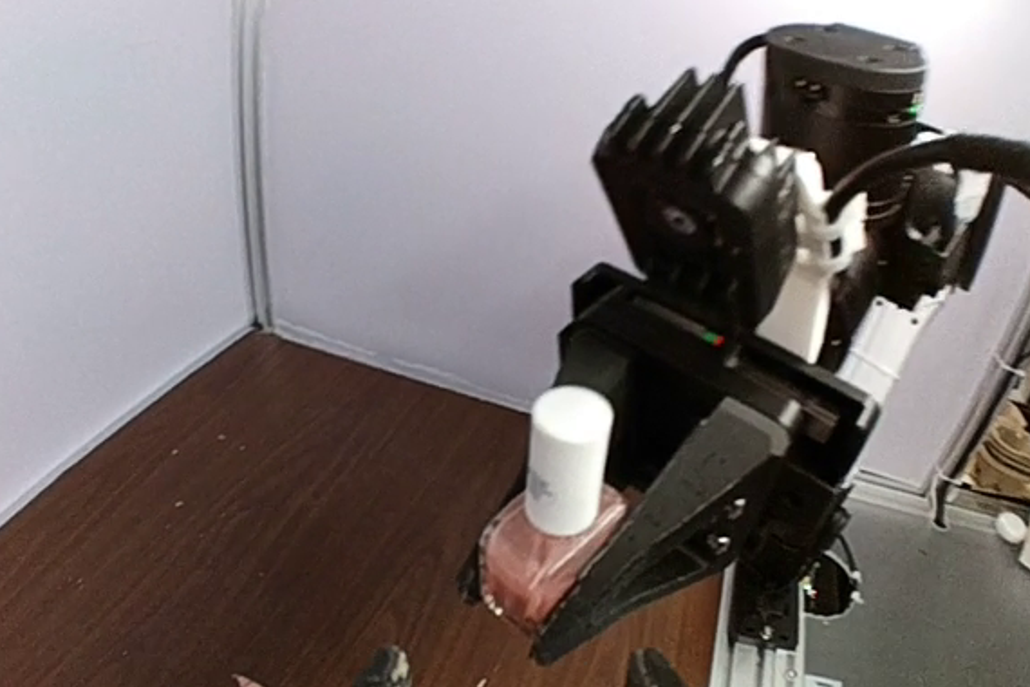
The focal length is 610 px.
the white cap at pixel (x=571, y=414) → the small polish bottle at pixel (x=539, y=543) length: 3.5cm
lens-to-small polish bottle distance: 13.4cm
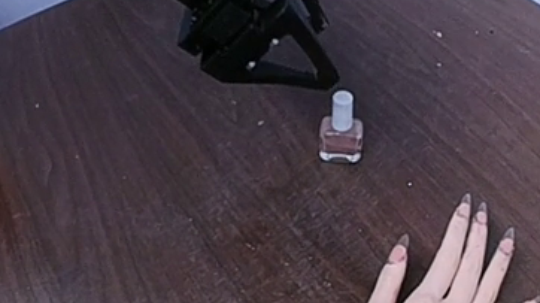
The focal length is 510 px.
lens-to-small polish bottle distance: 41.1cm
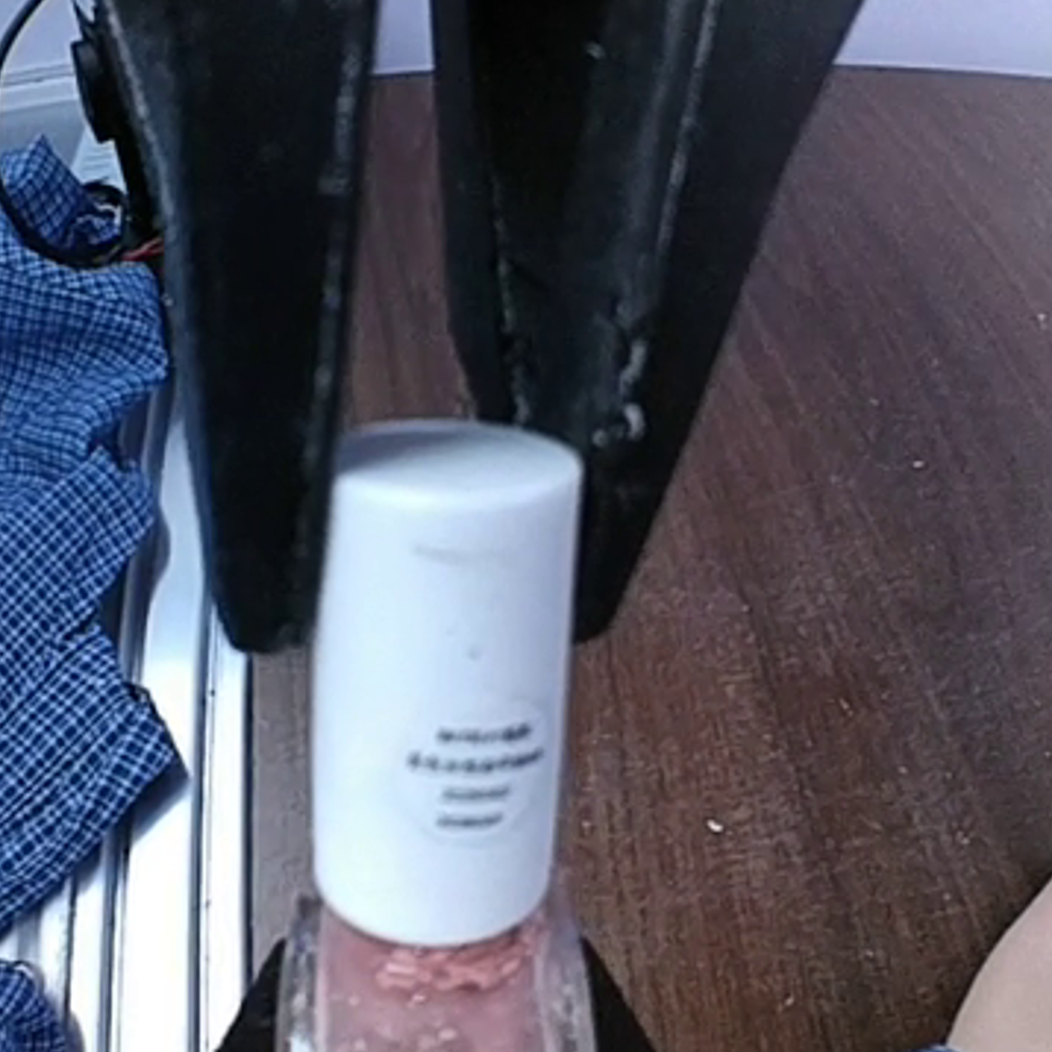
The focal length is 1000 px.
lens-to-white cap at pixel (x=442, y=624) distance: 5.4cm
